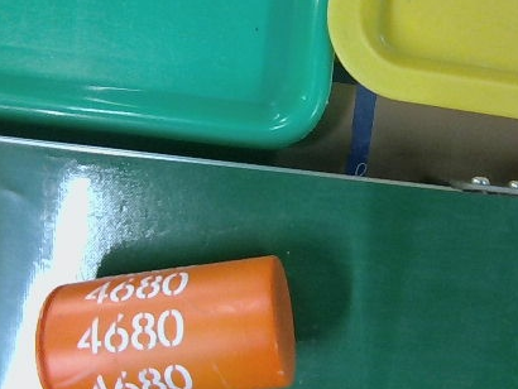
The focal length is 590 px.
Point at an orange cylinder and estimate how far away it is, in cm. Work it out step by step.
Pixel: (206, 330)
Edges: (36, 351), (292, 319)
Size in the image = sqrt((292 - 36)^2 + (351 - 319)^2) = 258 px
Physical size ≈ 8.7 cm
Distance = focal length * physical size / size in the image = 590 * 8.7 / 258 = 19.9 cm
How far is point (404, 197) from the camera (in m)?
0.22
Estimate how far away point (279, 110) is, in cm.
27.3
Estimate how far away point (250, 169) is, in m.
0.22
